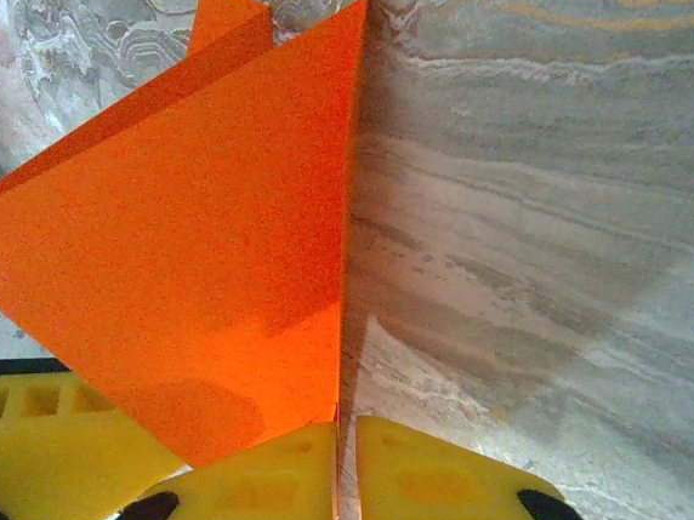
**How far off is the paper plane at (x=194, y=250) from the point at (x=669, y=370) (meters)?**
around 0.09 m

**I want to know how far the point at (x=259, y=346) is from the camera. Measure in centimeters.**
around 11 cm

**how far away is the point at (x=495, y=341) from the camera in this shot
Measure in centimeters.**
around 9 cm

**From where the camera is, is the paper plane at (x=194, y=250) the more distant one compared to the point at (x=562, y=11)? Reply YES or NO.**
YES

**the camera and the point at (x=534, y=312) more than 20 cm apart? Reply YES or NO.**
NO

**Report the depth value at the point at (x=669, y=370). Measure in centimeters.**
around 7 cm

